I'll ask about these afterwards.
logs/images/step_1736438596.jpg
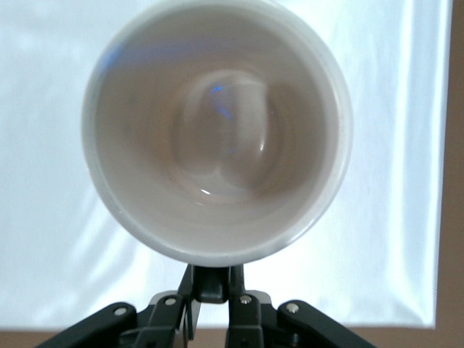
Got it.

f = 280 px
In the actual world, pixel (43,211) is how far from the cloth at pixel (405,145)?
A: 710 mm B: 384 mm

B

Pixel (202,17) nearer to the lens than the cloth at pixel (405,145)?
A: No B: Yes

B

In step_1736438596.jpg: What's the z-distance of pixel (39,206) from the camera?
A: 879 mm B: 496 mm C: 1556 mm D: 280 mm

D

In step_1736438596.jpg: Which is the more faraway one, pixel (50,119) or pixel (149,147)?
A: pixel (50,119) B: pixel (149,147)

A

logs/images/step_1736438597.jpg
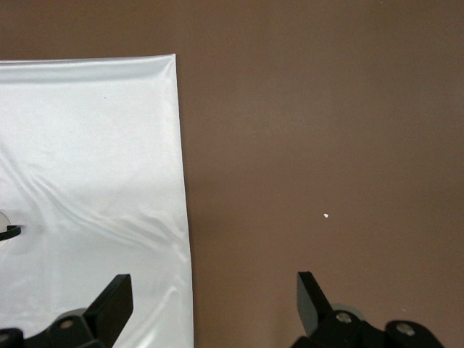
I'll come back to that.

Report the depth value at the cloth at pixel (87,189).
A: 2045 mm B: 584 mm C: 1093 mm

B

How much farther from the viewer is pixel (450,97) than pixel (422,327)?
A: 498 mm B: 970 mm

A

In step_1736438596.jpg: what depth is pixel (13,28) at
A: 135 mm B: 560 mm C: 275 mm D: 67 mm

C

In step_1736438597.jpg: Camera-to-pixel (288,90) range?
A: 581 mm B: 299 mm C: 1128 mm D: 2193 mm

A

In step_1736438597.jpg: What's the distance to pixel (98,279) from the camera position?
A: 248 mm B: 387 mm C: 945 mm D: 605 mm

D

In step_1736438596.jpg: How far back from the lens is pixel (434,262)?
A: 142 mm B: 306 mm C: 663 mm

B

